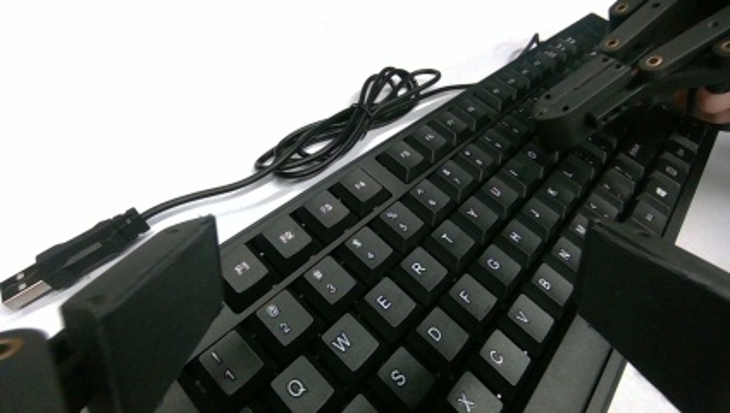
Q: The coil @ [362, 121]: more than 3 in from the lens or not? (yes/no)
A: yes
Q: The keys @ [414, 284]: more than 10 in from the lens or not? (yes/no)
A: no
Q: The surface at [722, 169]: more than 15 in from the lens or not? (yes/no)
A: no
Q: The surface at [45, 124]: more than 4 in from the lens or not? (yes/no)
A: yes
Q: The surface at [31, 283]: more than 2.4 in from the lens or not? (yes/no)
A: yes
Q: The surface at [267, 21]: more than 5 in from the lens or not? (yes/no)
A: yes
